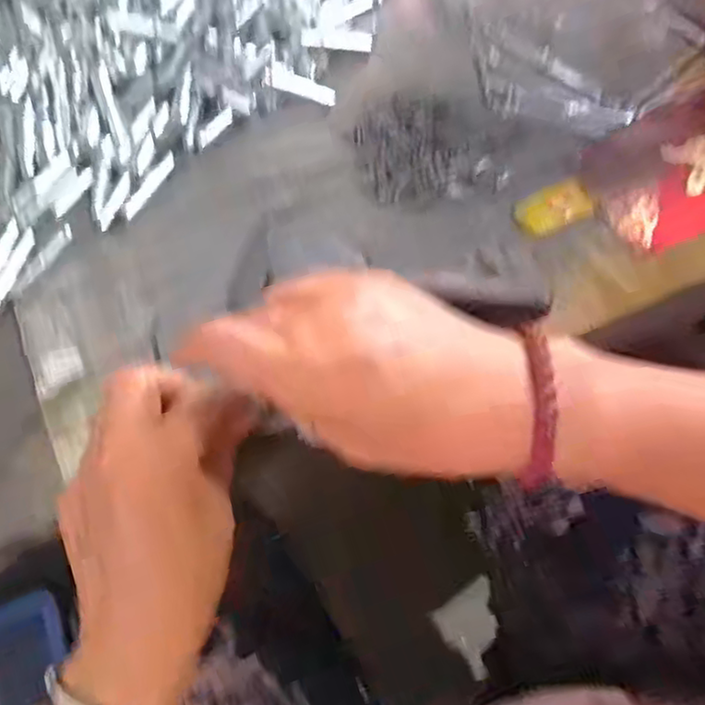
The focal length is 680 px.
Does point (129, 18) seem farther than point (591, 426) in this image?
Yes

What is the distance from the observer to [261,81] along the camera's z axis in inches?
17.62

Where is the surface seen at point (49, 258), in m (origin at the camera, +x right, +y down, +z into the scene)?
(-0.191, -0.060, 0.408)

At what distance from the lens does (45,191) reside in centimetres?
41.9

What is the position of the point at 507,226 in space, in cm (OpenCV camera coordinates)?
(9.3, -7.9, 42.0)

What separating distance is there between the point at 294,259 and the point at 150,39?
7.52 inches

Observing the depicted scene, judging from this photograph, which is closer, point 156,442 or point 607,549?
point 156,442

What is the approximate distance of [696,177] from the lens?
42.9 cm

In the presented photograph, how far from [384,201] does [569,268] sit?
118 mm

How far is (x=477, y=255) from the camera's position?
412 mm

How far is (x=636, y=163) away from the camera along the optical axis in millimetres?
433

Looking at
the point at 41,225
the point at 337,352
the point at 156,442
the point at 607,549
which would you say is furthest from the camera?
the point at 607,549

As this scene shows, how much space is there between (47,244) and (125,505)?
0.659 ft

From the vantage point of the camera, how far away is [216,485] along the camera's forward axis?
32.4 centimetres

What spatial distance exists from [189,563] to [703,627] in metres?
0.343

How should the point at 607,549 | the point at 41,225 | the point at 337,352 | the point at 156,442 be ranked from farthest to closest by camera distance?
the point at 607,549, the point at 41,225, the point at 156,442, the point at 337,352

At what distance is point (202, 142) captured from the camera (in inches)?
17.32

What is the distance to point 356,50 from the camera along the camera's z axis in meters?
0.466

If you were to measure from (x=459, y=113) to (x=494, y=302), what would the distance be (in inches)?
5.61

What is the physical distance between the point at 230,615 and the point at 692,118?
1.420 feet

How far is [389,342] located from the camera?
0.273 meters

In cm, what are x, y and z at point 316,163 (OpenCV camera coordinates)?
(-2.5, -12.6, 44.0)

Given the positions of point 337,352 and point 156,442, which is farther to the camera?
point 156,442
